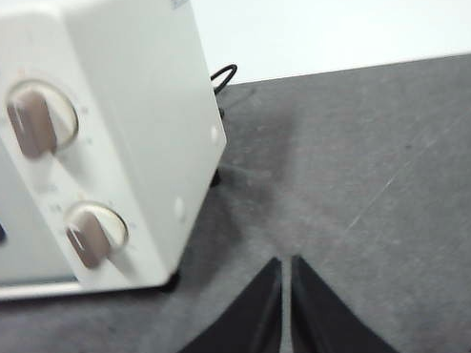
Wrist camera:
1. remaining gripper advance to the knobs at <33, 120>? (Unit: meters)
The axial distance from the jaws to the knobs at <33, 120> is 0.105 meters.
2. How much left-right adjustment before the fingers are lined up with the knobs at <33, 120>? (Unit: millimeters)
The lateral shift required before the jaws line up with the knobs at <33, 120> is 125 millimeters to the left.
